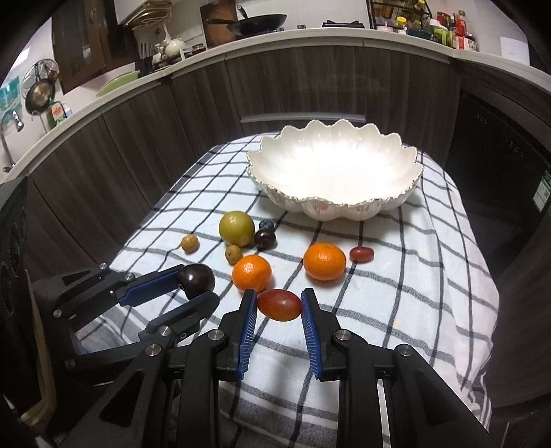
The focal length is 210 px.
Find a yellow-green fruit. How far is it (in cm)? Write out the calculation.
Pixel: (236, 227)
Endpoints: (219, 224), (254, 232)
Size in pixels = sqrt((254 - 219)^2 + (232 - 224)^2) = 36 px
Actual size ≈ 4.8 cm
Distance from the camera = focal length * actual size / size in pixels = 210 * 4.8 / 36 = 28.0 cm
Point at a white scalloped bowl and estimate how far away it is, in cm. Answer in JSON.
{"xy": [324, 171], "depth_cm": 36.8}
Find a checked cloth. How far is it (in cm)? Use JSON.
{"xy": [427, 291], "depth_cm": 19.1}
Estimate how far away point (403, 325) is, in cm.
17.6
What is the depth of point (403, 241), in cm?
24.4
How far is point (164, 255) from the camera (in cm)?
29.0
